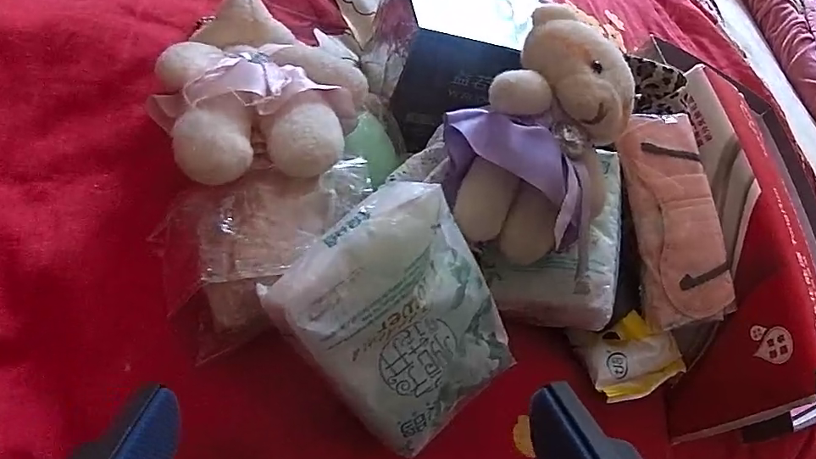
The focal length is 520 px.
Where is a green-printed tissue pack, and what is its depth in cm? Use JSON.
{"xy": [399, 317], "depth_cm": 13.8}
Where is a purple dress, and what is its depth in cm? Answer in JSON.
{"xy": [543, 131], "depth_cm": 16.5}
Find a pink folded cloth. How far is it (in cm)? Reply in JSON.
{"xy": [679, 215], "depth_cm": 19.2}
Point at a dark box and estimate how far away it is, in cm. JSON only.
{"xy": [458, 37], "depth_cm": 18.9}
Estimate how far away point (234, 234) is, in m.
0.147
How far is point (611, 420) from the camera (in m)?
0.204
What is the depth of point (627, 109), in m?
0.176
